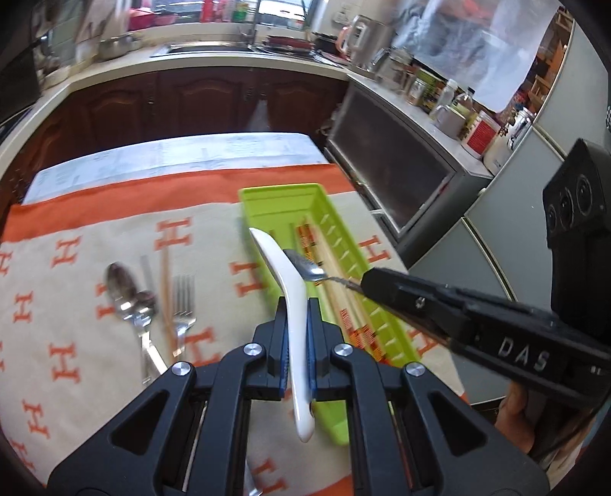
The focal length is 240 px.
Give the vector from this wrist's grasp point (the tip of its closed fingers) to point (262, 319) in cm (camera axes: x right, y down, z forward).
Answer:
(-3.7, 4.6, 9.8)

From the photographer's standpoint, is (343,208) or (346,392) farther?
(343,208)

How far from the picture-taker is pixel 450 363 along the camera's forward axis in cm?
23.5

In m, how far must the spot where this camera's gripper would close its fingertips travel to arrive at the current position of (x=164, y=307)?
0.159

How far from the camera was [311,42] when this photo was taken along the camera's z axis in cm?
74.5

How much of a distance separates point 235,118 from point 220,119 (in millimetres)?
57

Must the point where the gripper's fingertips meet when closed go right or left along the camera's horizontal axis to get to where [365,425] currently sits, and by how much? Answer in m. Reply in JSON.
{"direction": "right", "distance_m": 0.016}

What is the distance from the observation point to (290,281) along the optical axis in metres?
0.109

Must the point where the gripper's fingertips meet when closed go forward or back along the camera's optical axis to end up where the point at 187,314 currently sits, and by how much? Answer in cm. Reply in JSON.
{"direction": "forward", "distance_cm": 7.7}

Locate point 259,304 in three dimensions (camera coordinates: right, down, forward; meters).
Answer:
(-0.042, 0.068, 0.238)

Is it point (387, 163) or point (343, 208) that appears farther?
point (387, 163)

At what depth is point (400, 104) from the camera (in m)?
0.632

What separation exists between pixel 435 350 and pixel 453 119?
26.62 inches

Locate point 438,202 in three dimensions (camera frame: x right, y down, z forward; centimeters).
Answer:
(37.9, -10.3, 55.7)

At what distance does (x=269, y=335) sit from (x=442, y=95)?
35.09 inches

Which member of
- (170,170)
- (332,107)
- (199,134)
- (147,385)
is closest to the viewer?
(147,385)

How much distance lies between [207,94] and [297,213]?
639 mm

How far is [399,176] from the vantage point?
0.668 m

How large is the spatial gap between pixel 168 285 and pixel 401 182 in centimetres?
67.6

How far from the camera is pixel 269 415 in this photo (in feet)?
0.559

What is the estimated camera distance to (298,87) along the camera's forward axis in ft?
2.459

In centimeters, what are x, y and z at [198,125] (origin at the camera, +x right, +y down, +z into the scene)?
(-36.7, -41.7, 72.5)

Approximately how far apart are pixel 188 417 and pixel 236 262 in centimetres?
21.9

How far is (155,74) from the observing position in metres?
0.494

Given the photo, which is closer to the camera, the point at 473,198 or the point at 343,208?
the point at 343,208

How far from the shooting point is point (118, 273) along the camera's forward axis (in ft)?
0.618

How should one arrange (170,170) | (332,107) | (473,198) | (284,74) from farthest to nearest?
1. (332,107)
2. (284,74)
3. (473,198)
4. (170,170)
